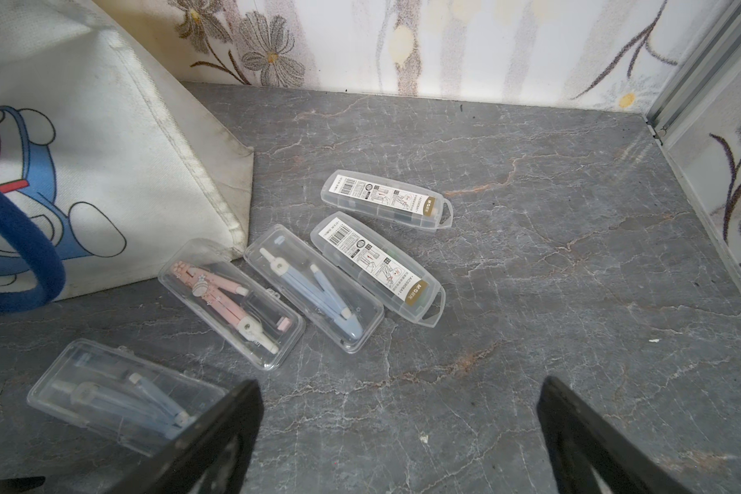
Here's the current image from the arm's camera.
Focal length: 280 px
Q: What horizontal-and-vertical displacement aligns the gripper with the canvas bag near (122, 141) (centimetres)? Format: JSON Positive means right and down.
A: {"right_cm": -19.6, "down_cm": -5.8}
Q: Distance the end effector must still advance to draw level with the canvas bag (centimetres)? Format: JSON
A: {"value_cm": 14.2}
